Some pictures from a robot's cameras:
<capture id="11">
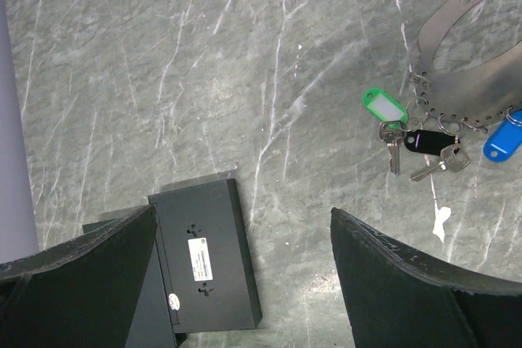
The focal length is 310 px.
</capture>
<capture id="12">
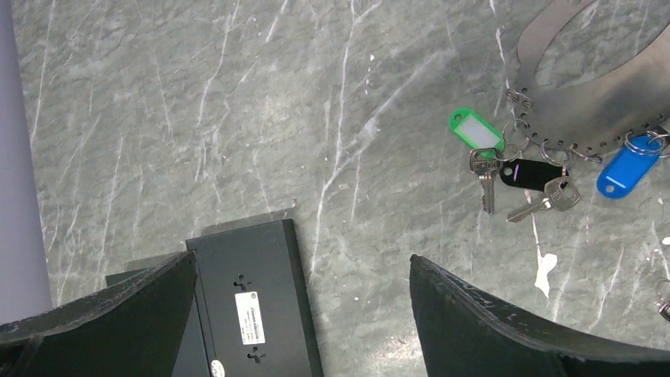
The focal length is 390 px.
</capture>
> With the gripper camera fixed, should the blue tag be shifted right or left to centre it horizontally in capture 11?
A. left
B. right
A. left
